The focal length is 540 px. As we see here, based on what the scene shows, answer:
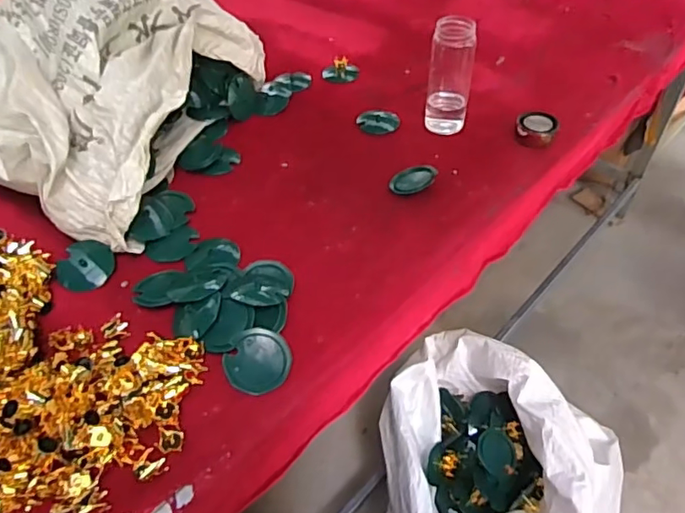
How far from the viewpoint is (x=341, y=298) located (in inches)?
27.60

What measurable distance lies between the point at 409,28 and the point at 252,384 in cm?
100.2

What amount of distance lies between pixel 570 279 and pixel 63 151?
1.471 meters

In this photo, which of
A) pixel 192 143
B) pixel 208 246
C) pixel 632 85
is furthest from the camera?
pixel 632 85

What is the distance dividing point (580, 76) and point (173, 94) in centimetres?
77.3

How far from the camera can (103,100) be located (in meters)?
0.760

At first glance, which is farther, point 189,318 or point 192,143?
point 192,143

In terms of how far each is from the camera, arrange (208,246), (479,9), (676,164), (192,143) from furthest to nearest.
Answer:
(676,164) > (479,9) > (192,143) > (208,246)

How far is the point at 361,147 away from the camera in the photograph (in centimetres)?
94.8

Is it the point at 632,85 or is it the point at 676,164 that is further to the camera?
the point at 676,164

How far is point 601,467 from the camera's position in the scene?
908mm

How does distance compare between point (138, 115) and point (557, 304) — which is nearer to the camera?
point (138, 115)

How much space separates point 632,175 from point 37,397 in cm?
180.7

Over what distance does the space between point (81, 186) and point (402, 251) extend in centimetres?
44.5

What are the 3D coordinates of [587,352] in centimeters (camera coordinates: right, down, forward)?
(71.3, 27.9, 156.7)

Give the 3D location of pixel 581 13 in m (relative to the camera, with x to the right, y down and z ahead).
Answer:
(0.587, -0.599, 1.322)

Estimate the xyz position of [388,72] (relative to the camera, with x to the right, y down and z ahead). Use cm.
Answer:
(9.8, -39.0, 114.1)

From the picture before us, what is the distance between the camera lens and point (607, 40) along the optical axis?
3.947 feet

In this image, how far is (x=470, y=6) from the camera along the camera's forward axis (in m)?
1.370

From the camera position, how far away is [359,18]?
1335mm

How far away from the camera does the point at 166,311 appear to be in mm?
700

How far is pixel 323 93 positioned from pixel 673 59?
79.6cm

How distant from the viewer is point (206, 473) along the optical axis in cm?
55.1
